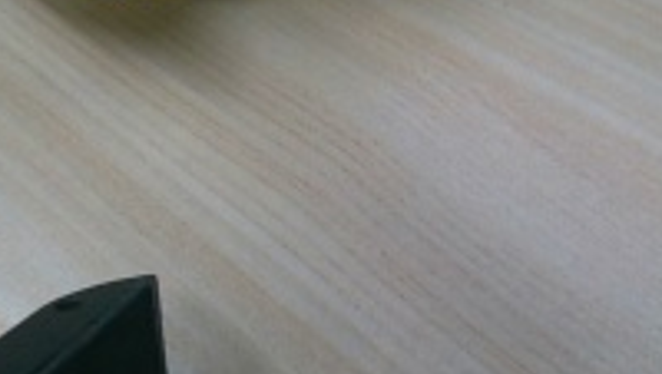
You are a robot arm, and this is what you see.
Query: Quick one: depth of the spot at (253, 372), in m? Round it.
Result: I'd estimate 0.10 m.
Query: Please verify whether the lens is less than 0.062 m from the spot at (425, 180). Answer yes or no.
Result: No.
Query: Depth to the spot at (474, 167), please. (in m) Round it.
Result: The camera is 0.11 m from the spot at (474, 167).
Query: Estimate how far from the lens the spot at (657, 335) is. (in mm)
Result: About 96 mm from the camera.
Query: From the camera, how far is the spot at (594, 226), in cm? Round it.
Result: I'd say 11 cm.
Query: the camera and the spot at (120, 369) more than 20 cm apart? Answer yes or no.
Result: No.
